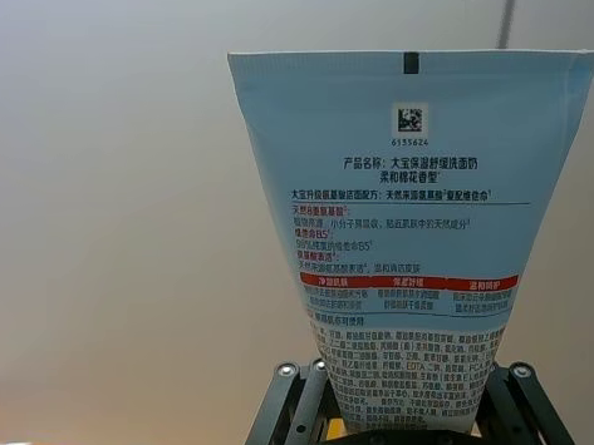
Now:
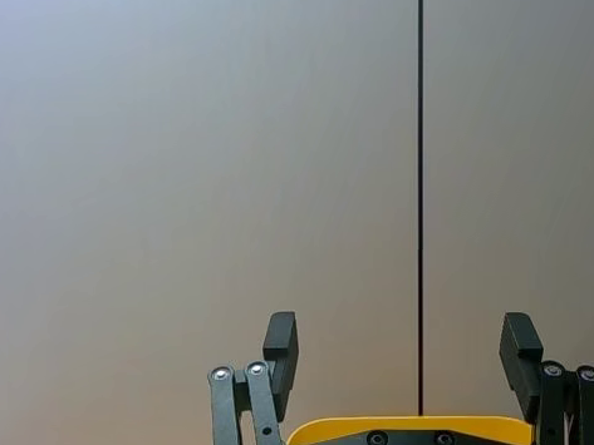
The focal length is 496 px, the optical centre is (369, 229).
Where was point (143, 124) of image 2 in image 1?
[220, 97]
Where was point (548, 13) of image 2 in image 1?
out of view
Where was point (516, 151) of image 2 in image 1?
[576, 183]
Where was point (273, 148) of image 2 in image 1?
hidden
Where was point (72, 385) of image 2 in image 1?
[107, 334]
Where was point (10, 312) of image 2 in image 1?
[63, 254]
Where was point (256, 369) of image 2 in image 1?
moved
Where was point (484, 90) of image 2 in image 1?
hidden
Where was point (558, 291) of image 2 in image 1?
[592, 329]
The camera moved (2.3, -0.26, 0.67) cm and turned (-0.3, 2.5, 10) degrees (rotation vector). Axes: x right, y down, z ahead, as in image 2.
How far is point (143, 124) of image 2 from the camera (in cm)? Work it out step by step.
In image 1: (220, 97)
Lens distortion: small
With the camera's turn undone = (220, 97) rotated by (0.3, -2.5, -10) degrees = (175, 122)
Disparity in x = 175 − 143 = 32 px
Pixels from centre = 175 − 369 = -194 px
Depth = (focal length × move right − pixels from centre × move ahead) ÷ disparity = (496 × 2.3 − (-194) × 0.67) ÷ 32 = (1140.8 − (-129.98)) ÷ 32 = 1270.78 ÷ 32 = 39.7 cm
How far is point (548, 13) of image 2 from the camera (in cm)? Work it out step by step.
In image 1: out of view, so can't triangulate
Depth by eye ≈ 40.6 cm
